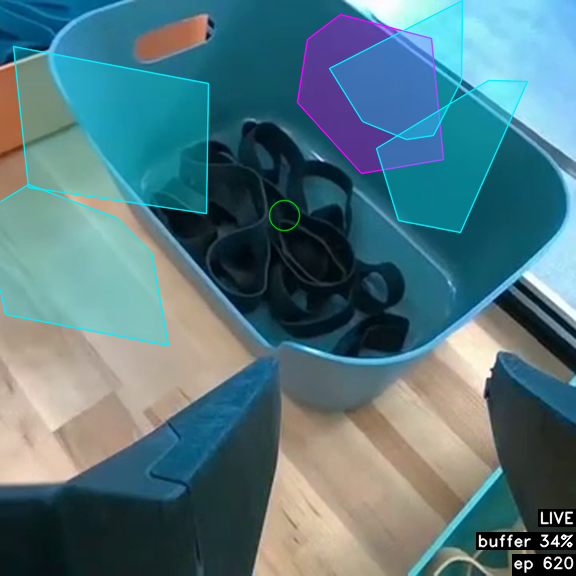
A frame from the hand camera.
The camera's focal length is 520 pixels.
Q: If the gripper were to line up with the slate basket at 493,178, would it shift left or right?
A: right
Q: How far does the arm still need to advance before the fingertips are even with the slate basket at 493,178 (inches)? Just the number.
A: 9.1
